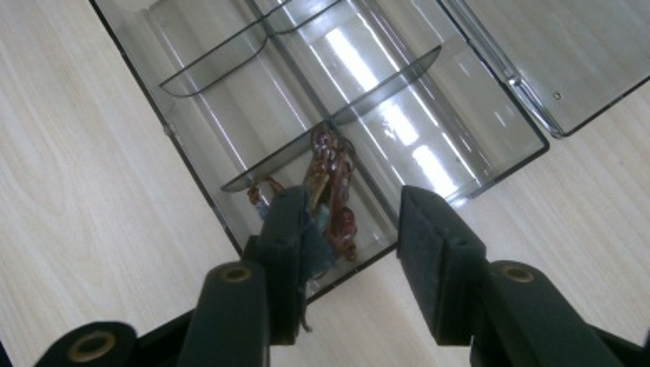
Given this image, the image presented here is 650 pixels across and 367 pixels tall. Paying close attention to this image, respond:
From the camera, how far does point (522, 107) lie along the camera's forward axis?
0.602 feet

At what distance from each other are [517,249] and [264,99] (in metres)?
0.148

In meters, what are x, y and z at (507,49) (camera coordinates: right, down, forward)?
(0.093, -0.069, 0.187)

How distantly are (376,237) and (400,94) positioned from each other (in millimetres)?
75

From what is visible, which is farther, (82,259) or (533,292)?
(82,259)

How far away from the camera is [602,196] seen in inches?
6.99

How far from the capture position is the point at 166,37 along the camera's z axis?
0.664ft

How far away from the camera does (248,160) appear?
19.2 cm

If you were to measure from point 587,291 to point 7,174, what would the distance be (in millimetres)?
312

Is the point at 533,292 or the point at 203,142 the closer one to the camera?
the point at 533,292

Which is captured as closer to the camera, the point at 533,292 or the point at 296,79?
the point at 533,292

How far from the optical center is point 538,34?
18.7 centimetres

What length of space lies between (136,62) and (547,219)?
232 millimetres

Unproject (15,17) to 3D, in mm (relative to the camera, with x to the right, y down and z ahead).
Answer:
(-182, -98, 212)

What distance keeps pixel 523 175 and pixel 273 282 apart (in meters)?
0.154

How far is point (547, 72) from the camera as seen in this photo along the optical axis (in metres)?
0.185

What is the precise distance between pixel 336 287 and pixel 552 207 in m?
0.113

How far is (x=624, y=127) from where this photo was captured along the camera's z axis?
0.591 feet

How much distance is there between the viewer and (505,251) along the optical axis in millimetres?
178

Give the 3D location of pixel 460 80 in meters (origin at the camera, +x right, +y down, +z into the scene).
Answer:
(0.069, -0.052, 0.187)

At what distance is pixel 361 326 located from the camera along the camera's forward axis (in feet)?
0.585
